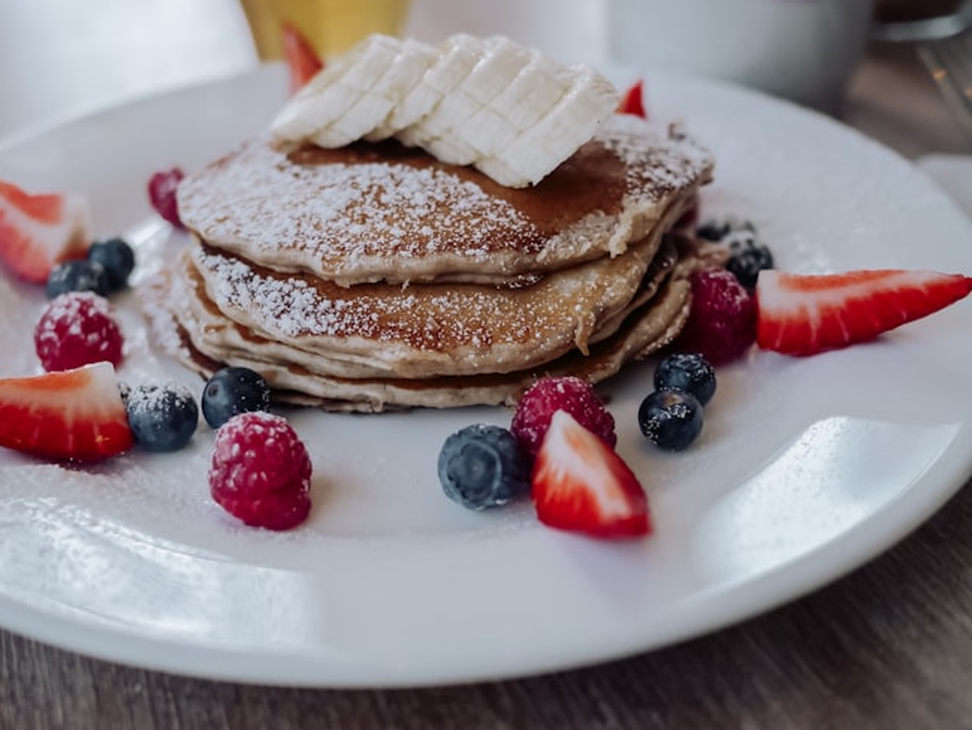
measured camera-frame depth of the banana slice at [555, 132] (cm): 32
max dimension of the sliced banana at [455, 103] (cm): 6
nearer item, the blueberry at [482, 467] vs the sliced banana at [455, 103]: blueberry
